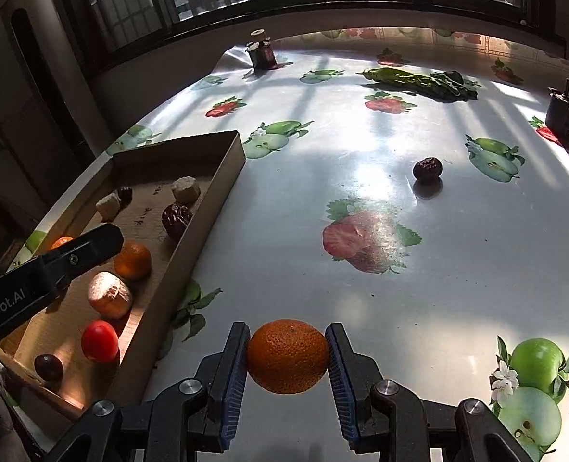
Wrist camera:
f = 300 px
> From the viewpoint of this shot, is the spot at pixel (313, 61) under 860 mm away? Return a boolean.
True
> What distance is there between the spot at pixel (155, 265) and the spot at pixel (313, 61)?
~584 mm
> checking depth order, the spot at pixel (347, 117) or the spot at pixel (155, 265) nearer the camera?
The spot at pixel (155, 265)
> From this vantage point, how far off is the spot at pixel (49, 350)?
~188 mm
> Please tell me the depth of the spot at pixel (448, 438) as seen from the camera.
~56 mm
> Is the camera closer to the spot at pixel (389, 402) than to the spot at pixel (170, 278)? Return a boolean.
True
